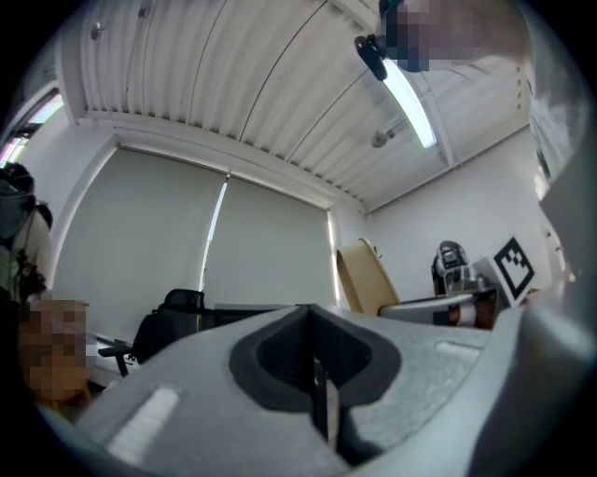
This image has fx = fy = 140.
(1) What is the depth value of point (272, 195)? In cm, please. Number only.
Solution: 196.3
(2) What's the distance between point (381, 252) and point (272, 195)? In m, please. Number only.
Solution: 2.269
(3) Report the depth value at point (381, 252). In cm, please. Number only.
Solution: 256.4
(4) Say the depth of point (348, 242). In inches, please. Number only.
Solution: 89.0
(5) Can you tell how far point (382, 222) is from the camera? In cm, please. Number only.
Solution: 263.8
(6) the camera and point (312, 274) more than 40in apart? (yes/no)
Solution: yes
